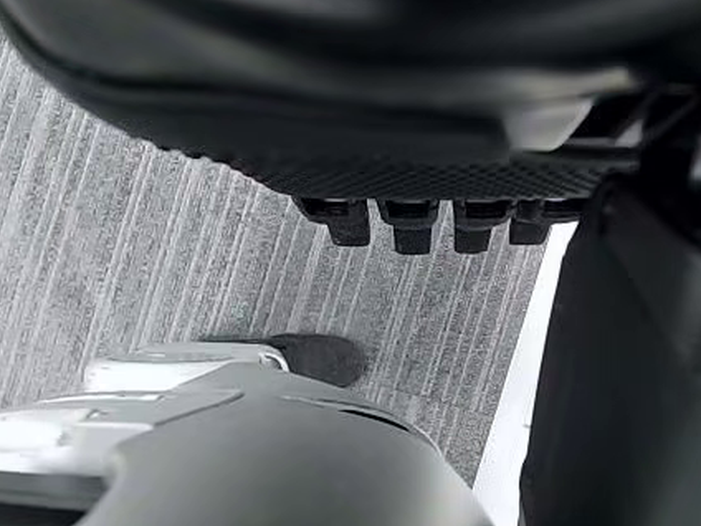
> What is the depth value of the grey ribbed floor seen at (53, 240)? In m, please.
0.568 m
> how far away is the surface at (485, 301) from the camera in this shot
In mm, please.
587 mm
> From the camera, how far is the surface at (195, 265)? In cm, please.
56.8 cm
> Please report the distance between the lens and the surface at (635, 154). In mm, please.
57 mm
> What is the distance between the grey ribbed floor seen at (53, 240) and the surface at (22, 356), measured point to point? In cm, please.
12.4 cm
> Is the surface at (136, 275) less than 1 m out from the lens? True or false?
true
